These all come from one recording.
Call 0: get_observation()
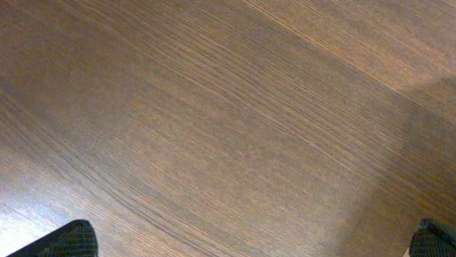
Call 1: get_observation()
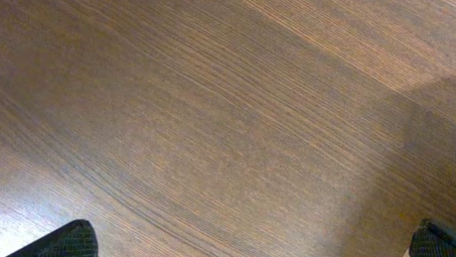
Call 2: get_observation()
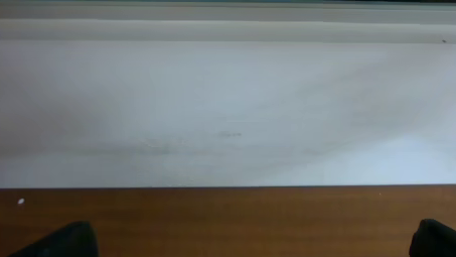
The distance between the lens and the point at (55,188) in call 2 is 70.4cm.
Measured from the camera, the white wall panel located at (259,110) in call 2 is 51.0cm away.
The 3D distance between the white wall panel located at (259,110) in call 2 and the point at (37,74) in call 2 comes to 31.4cm.
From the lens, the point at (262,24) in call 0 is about 37.0cm away.
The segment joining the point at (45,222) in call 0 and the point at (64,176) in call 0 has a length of 5.5cm.
